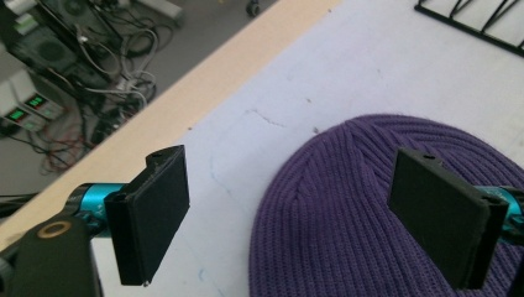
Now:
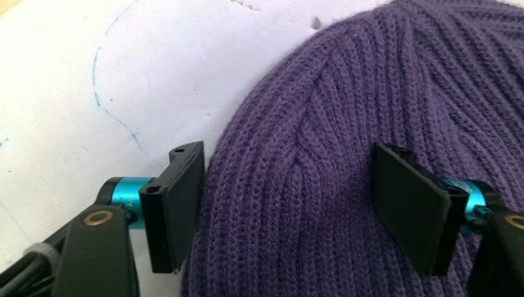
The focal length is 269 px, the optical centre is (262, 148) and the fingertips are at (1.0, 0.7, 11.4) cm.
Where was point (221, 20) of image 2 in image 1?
[268, 134]
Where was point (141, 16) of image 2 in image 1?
[232, 135]
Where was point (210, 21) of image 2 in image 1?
[263, 135]
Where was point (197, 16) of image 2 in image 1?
[257, 133]
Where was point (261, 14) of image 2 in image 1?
[287, 129]
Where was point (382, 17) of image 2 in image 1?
[337, 131]
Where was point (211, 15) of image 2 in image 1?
[264, 132]
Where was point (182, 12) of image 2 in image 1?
[250, 132]
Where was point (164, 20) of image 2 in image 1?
[243, 136]
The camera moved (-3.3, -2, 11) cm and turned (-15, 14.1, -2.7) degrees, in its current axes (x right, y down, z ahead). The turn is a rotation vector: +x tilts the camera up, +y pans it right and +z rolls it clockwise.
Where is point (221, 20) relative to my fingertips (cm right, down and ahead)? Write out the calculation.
Same point in image 1: (268, 134)
Lens distortion: small
Corrected for the turn = (268, 134) rotated by (15, -14.1, 2.7) degrees = (201, 58)
Shift in y = 58 − 20 = 38 px
Pixels from centre = 58 − 148 = -90 px
Depth = (focal length × move down − pixels from centre × move ahead) / shift = (269 × (-2) − (-90) × 11) / 38 = (-538 − (-990)) / 38 = 452 / 38 = 11.9 cm
Right of the camera = (x − centre x) × depth / focal length = (221 − 262) × 11.9 / 269 = -1.8 cm
Down from the camera = (y − centre y) × depth / focal length = (20 − 148) × 11.9 / 269 = -5.7 cm
Offset = (right, down, depth) − fingertips = (-1.8, -5.7, 11.9) − (1.0, 0.7, 11.4) = (-2.8, -6.4, 0.5) cm
Is that point where the fingertips would close? no
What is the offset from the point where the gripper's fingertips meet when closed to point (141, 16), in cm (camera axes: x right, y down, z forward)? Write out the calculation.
Same point in image 1: (232, 135)
Lens distortion: small
Corrected for the turn = (232, 135) rotated by (15, -14.1, 2.7) degrees = (160, 55)
Shift in y = 55 − 16 = 39 px
Pixels from centre = 55 − 148 = -93 px
Depth = (focal length × move down − pixels from centre × move ahead) / shift = (269 × (-2) − (-93) × 11) / 39 = (-538 − (-1023)) / 39 = 485 / 39 = 12.4 cm
Right of the camera = (x − centre x) × depth / focal length = (141 − 262) × 12.4 / 269 = -5.6 cm
Down from the camera = (y − centre y) × depth / focal length = (16 − 148) × 12.4 / 269 = -6.1 cm
Offset = (right, down, depth) − fingertips = (-5.6, -6.1, 12.4) − (1.0, 0.7, 11.4) = (-6.6, -6.8, 1.0) cm
Is that point where the fingertips would close? no
